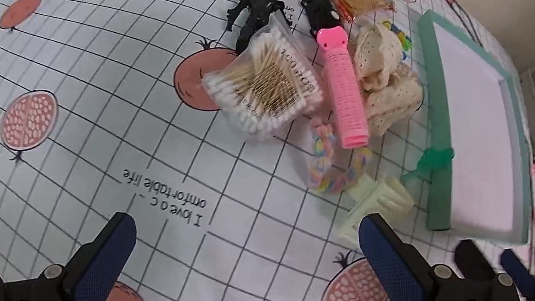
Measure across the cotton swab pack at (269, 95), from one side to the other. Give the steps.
Real size ~ 6.1 cm
Edges: (243, 52), (286, 123)
Apparent size = sqrt((286 - 243)**2 + (123 - 52)**2) = 83 px
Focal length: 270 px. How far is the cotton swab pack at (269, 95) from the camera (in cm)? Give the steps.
Distance from the camera = focal length * real size / apparent size = 270 * 6.1 / 83 = 19.8 cm
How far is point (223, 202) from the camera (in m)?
0.18
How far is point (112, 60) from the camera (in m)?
0.21
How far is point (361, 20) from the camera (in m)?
0.27
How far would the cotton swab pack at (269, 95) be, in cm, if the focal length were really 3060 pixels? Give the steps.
Distance from the camera = focal length * real size / apparent size = 3060 * 6.1 / 83 = 224.9 cm
